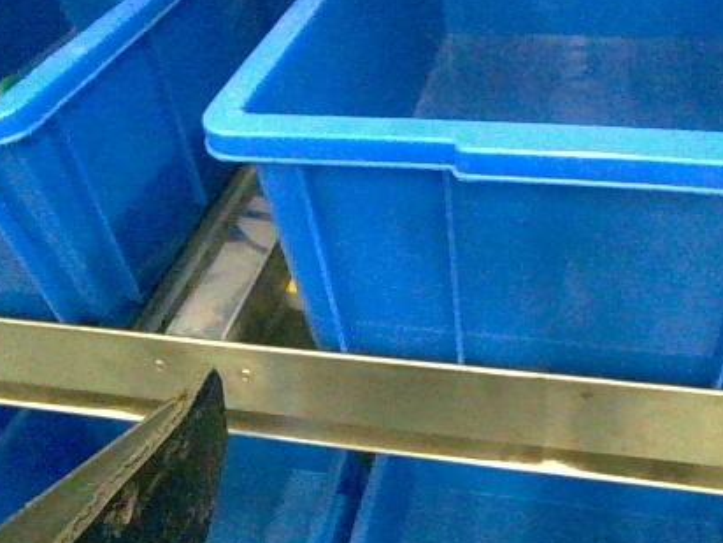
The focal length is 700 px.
Lining my fingers up with the blue bin at (44, 202) takes a sideways move of 22 centimeters to the left.
The estimated depth of the blue bin at (44, 202) from the camera is 37 centimeters.
